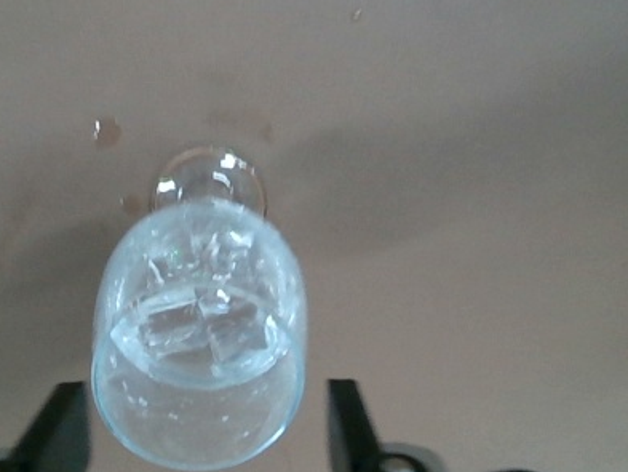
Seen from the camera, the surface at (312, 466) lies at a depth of 44.2 cm.
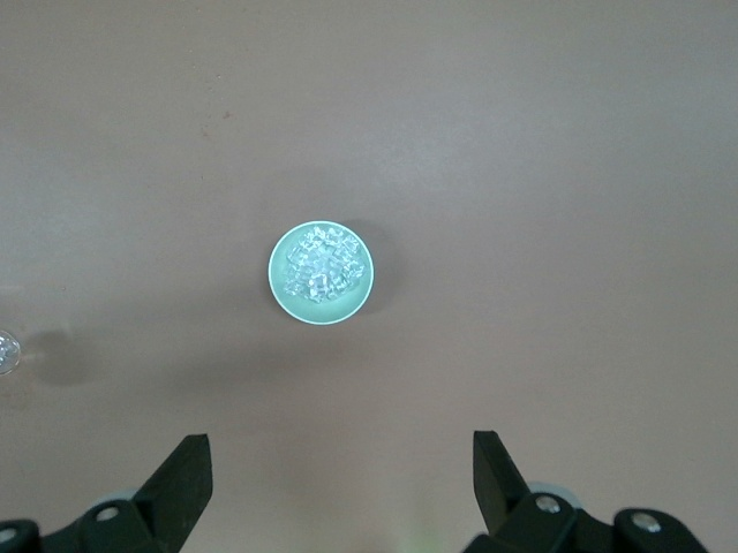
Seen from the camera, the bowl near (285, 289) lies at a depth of 59.2 cm.
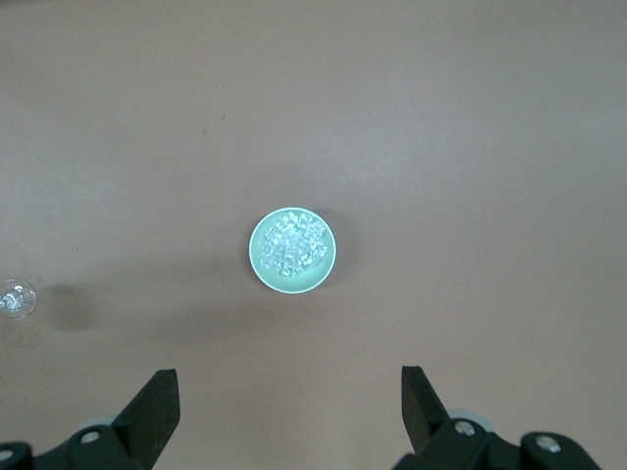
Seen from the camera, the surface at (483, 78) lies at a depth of 61.2 cm.
